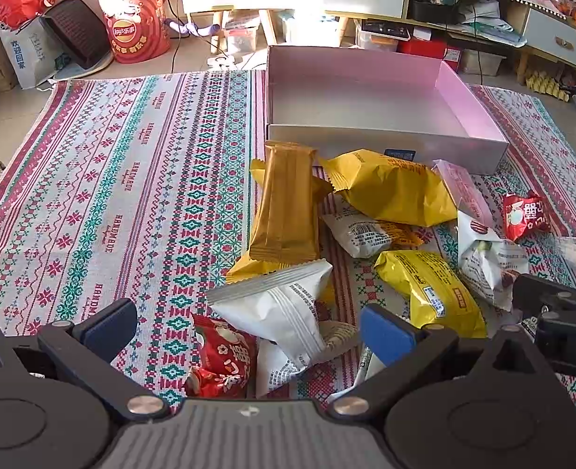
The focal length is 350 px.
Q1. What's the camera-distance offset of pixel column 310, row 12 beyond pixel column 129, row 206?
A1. Roughly 75.8 cm.

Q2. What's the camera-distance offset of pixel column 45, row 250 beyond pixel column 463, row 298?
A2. Roughly 5.0 cm.

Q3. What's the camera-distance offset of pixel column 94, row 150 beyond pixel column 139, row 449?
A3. Roughly 29.2 cm.

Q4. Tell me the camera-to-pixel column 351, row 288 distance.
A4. Roughly 24.6 cm.

